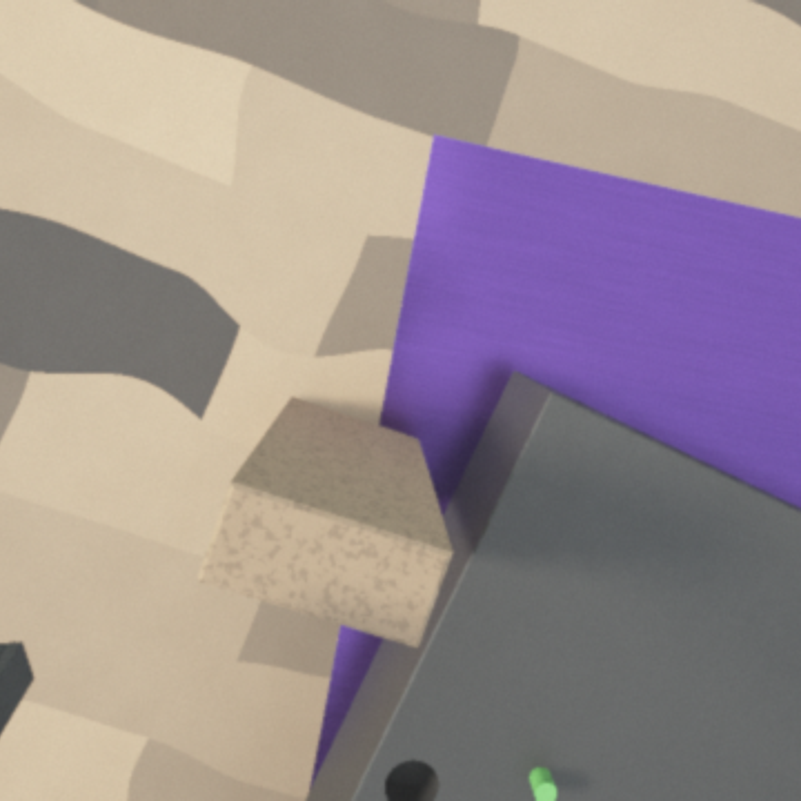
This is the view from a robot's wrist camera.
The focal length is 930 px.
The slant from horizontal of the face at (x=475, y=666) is 0 degrees.
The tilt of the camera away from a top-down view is 7 degrees.
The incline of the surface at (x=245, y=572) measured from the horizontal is 0 degrees.
